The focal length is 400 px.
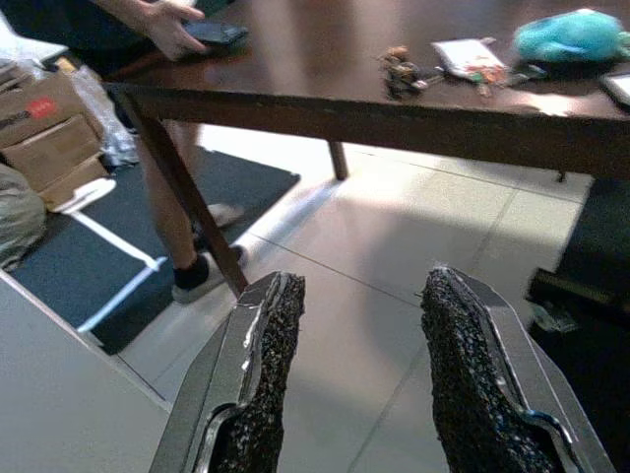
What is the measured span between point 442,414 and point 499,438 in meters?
0.028

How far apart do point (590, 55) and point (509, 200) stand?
83.4 cm

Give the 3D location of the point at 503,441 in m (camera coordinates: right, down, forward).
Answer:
(0.029, 0.033, 0.063)

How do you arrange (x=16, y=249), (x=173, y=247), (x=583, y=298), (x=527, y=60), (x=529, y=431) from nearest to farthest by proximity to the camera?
(x=529, y=431)
(x=527, y=60)
(x=583, y=298)
(x=173, y=247)
(x=16, y=249)

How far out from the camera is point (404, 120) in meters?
0.456

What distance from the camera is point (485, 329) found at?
0.250ft

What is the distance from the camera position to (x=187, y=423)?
64mm

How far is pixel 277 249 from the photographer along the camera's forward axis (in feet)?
3.986

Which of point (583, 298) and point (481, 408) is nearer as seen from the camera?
point (481, 408)

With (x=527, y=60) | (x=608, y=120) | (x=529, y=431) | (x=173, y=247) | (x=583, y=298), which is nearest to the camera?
(x=529, y=431)

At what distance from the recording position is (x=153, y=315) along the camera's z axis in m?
1.128

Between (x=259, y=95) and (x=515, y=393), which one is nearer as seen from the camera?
(x=515, y=393)

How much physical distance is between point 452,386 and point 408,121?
411 mm

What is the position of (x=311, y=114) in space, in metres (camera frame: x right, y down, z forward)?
(-0.009, -0.154, 0.514)

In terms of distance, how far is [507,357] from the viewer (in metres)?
0.071

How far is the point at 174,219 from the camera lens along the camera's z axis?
100.9 centimetres

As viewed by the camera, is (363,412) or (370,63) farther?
(363,412)

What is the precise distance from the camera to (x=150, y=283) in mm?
1215

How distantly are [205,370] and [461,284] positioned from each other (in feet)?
0.187

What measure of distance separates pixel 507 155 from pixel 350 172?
0.998 m

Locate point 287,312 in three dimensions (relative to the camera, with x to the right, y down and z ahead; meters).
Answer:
(-0.007, 0.018, 0.094)

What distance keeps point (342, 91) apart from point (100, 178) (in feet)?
4.719

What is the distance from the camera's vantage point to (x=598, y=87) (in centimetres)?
38.8
